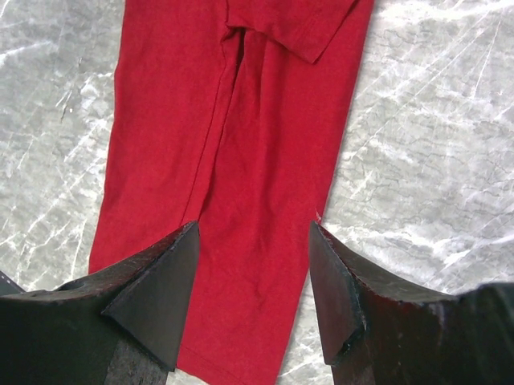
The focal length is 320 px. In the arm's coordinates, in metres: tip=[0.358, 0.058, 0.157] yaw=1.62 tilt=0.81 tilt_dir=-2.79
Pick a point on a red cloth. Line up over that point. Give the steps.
Red cloth: at (234, 88)
Where the gripper would land: (305, 195)
Gap right in the image ≈ -0.063 m
Gap up in the image ≈ 0.095 m
Image right, in the arm's axes = (cos(yaw), sin(yaw)) = (cos(1.62), sin(1.62)) = (-0.049, 0.999)
Image up, in the arm's axes = (-sin(yaw), cos(yaw)) = (-0.999, -0.049)
Move = gap right × image right + gap up × image up = -0.063 × (-0.049, 0.999) + 0.095 × (-0.999, -0.049) = (-0.092, -0.068) m
Goal = tip + move = (0.358, 0.058) + (-0.092, -0.068) = (0.266, -0.010) m
Distance to move = √((-0.092)² + (-0.068)²) = 0.114 m
Lined up already (within 0.02 m)? 0.114 ≥ 0.02, so no
